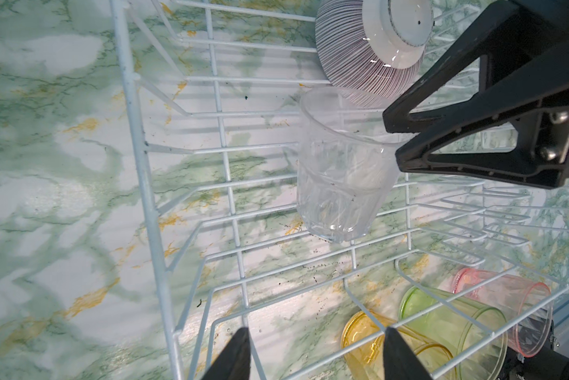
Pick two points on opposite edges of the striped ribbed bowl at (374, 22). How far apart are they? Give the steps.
Physical span ~ 9.2 cm
Opposite edges: (317, 16), (424, 46)
Span in the image = sqrt((424 - 317)**2 + (46 - 16)**2) = 111 px
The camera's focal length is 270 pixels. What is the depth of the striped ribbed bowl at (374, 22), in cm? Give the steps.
Distance from the camera = focal length * physical span / span in the image = 270 * 9.2 / 111 = 22.4 cm
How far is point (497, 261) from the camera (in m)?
0.437
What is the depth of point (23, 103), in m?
0.174
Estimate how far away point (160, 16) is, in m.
0.205
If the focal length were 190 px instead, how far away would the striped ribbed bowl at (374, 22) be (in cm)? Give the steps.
Distance from the camera = focal length * physical span / span in the image = 190 * 9.2 / 111 = 15.7 cm
